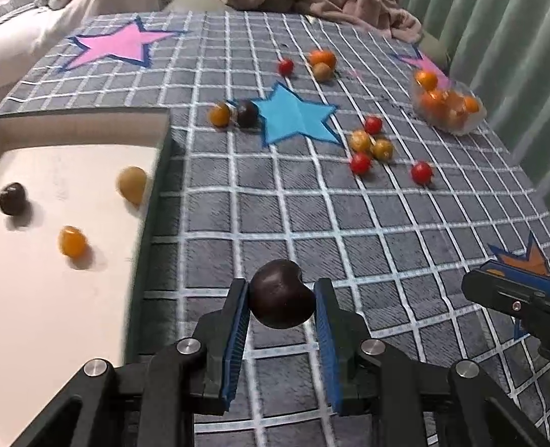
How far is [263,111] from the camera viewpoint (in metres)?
0.33

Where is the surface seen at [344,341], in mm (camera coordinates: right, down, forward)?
(20, 35, 85)

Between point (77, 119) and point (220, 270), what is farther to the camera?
point (77, 119)

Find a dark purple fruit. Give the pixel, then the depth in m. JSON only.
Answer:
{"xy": [281, 299], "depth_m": 0.112}

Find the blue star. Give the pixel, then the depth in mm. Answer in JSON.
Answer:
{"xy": [296, 112], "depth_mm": 333}

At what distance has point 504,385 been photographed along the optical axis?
0.17 metres

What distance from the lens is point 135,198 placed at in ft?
0.70

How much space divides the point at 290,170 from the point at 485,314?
216 millimetres

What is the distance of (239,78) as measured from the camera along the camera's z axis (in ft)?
1.19

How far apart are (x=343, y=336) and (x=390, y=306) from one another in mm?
139

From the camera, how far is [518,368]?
0.601ft

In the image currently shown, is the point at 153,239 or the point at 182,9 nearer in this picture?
the point at 153,239

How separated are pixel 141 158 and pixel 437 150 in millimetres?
335

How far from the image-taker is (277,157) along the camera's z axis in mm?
281

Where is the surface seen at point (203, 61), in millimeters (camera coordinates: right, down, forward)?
(-101, -223, 381)

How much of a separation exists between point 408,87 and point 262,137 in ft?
1.01

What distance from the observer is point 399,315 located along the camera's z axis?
205 mm

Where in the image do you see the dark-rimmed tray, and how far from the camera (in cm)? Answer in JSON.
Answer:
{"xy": [146, 214], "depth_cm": 18.6}

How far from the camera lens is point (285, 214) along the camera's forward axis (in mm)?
244

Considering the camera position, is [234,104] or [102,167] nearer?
[102,167]
